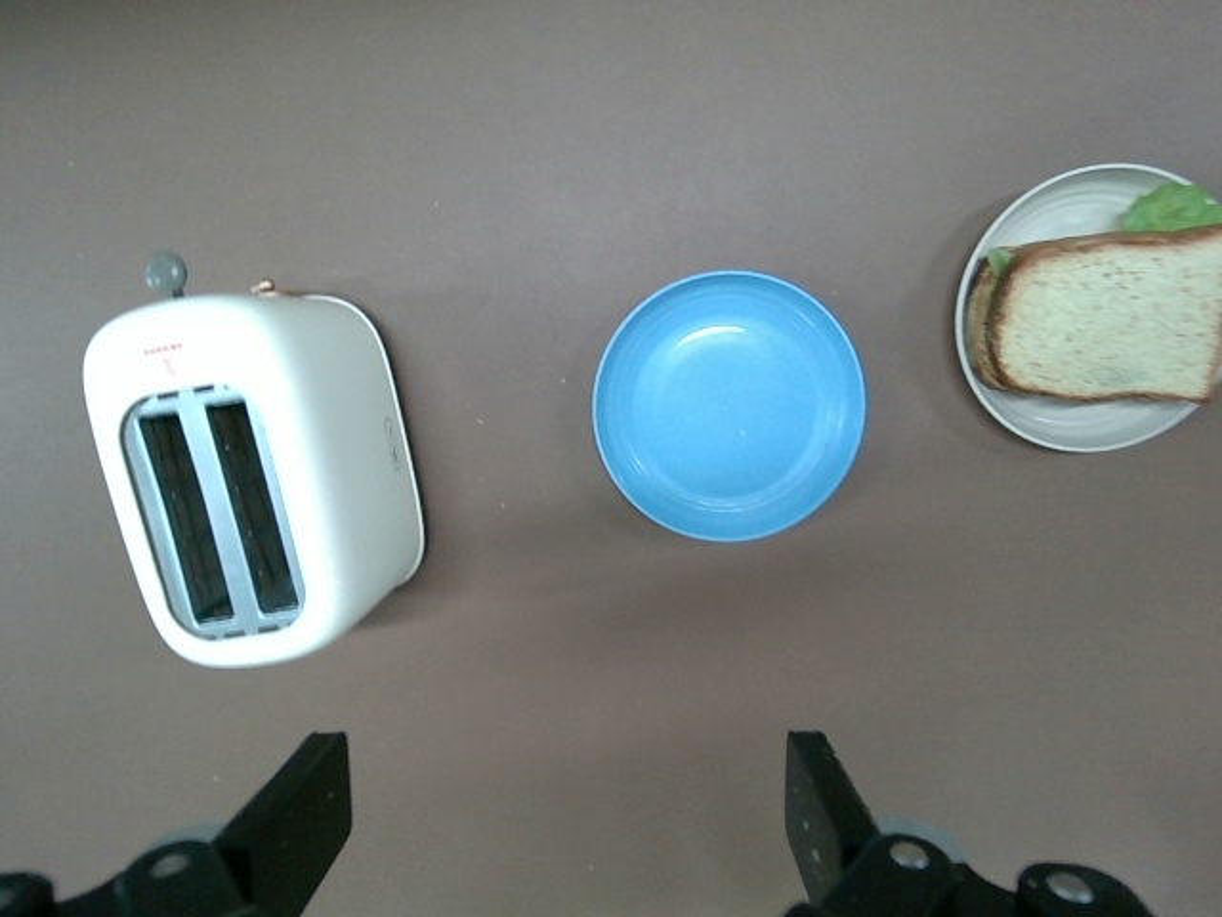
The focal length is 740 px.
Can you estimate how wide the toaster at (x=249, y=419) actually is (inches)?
7.5in.
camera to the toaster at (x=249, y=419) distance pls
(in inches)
17.8in.
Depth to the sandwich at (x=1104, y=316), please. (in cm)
48.4cm.
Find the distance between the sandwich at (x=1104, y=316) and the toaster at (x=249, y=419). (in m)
0.553m.
